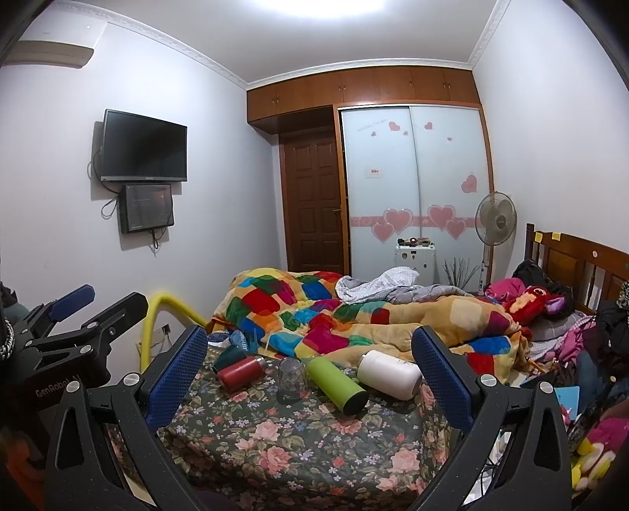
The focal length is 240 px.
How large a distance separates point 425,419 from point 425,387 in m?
0.124

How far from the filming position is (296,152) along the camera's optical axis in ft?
9.861

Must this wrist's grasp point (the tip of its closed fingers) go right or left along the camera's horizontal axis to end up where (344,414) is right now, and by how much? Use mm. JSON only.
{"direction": "right", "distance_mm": 75}

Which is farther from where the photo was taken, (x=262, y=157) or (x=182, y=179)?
(x=262, y=157)

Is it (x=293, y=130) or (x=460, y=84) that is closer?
(x=460, y=84)

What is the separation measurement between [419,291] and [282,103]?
7.866 feet

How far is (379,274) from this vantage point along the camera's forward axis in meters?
2.371

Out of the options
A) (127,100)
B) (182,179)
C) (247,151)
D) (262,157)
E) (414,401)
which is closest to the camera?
(414,401)

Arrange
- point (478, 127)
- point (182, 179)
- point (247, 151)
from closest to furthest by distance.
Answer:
point (182, 179) < point (478, 127) < point (247, 151)

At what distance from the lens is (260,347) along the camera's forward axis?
88.6 centimetres

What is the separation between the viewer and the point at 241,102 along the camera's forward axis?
2278 mm

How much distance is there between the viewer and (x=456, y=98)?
1.684 metres

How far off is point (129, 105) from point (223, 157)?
1132 mm

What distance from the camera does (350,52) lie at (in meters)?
1.716

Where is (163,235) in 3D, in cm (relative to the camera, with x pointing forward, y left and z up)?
(147.3, 99.2, 17.0)

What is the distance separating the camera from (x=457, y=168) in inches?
74.43

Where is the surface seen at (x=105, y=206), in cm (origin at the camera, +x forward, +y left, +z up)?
(101.9, 115.3, 30.8)

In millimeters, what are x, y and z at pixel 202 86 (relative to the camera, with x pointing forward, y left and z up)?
(1647, 952, 1585)

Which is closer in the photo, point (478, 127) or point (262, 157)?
point (478, 127)

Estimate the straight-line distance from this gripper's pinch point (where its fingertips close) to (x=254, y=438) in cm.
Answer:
42.0

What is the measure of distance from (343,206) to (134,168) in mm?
1852

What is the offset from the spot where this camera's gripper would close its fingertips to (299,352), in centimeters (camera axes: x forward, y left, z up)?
(68.4, 2.5, -28.7)

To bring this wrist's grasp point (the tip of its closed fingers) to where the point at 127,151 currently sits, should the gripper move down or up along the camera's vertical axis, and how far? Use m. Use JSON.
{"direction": "up", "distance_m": 0.682}

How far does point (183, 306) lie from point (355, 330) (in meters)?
1.264

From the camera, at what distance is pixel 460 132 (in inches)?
70.38

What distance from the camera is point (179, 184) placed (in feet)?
5.229

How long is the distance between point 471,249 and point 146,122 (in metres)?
2.891
